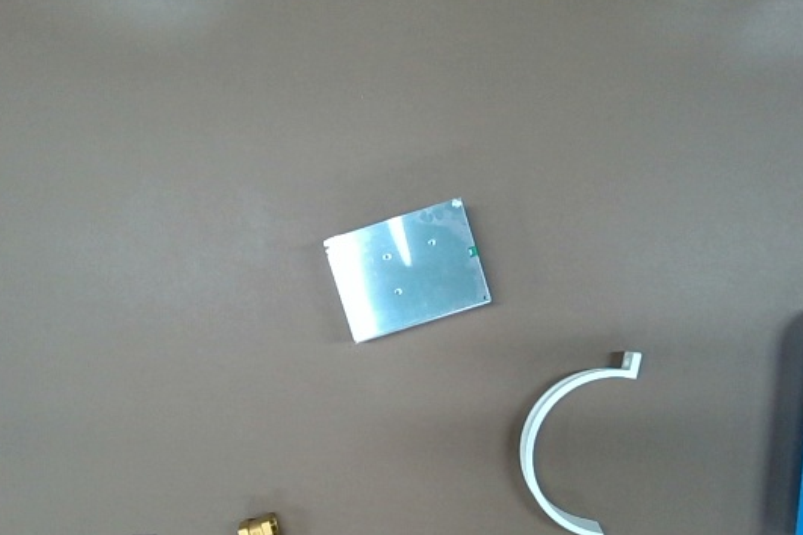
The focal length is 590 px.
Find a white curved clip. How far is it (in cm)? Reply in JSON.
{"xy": [584, 528], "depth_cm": 55.8}
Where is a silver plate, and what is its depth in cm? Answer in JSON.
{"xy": [406, 271], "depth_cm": 53.1}
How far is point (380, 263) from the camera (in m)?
0.531
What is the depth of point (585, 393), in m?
0.572
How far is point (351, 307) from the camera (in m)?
0.537
